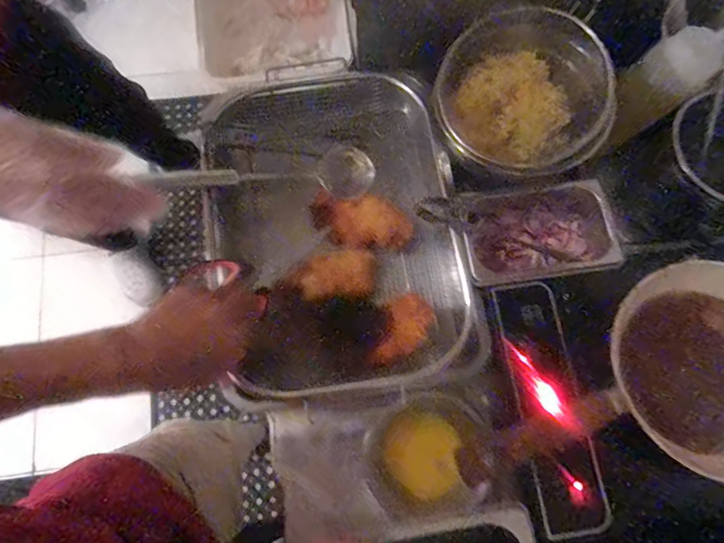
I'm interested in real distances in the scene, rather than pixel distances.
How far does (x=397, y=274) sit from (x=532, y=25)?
12.70 inches

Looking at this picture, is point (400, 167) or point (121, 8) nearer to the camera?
point (400, 167)

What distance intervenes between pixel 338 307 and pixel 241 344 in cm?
11.7

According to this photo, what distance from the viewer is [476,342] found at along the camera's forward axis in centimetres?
50.9

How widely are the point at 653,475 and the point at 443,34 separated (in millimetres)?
515

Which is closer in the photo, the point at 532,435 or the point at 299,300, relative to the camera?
the point at 532,435

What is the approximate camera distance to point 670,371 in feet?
1.58

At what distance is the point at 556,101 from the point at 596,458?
397 mm

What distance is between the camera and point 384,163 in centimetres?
57.5

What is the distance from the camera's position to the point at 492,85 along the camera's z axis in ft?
1.86

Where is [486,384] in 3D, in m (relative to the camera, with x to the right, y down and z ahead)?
(0.130, 0.117, 0.499)

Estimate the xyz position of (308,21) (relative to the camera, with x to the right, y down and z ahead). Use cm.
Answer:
(-7.6, -35.4, 68.0)

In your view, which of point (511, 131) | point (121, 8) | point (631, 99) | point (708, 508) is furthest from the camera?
point (121, 8)

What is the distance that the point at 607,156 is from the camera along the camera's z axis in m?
0.54

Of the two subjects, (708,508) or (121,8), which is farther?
(121,8)

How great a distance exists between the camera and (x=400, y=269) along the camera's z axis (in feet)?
1.87

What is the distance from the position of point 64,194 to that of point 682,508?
0.64m

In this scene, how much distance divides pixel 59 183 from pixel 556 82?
21.21 inches

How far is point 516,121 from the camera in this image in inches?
22.83

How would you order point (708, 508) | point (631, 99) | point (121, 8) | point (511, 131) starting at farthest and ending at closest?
point (121, 8) > point (511, 131) > point (631, 99) > point (708, 508)

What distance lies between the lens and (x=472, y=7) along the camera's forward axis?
54.8 centimetres

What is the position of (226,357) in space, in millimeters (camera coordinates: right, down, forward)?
(-140, 89, 495)

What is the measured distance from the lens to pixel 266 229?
22.37 inches
